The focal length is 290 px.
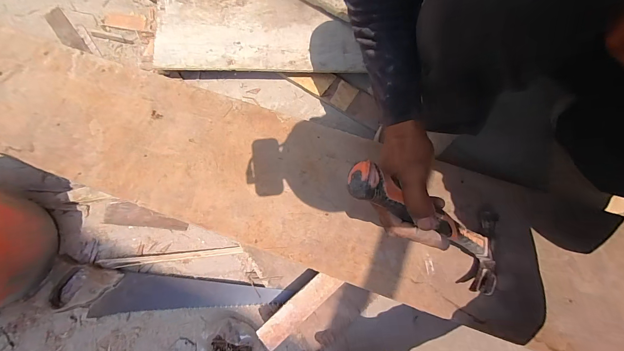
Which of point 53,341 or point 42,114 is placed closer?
point 53,341

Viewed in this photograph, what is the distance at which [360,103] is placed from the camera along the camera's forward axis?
590 mm

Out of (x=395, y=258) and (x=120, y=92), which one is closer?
(x=395, y=258)

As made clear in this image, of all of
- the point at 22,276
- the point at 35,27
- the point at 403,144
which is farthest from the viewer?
the point at 35,27

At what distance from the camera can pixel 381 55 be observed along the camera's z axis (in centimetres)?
32.2

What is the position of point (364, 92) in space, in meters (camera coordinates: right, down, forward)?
(0.109, -0.173, 0.592)

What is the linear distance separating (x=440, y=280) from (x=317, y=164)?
276 millimetres

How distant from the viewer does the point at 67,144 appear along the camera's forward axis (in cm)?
52.6

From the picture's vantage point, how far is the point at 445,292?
0.45 meters

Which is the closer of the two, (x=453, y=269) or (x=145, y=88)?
(x=453, y=269)

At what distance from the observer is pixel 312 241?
46.6cm

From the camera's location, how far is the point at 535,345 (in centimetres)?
42.5

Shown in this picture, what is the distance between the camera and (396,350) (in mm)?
500

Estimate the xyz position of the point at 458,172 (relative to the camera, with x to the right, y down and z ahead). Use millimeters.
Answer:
(259, -6, 505)

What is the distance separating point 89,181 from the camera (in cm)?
49.8

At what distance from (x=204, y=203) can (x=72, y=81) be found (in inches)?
15.25

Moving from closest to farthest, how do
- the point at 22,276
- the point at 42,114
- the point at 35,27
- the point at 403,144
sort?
the point at 403,144 → the point at 22,276 → the point at 42,114 → the point at 35,27

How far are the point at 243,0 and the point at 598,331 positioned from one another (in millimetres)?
844

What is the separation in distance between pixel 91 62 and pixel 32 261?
389 millimetres

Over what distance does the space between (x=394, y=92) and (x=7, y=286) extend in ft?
2.06

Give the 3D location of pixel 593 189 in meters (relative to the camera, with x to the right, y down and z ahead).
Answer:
(0.493, 0.024, 0.501)

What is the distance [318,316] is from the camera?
1.628ft

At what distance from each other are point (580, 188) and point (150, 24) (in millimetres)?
919
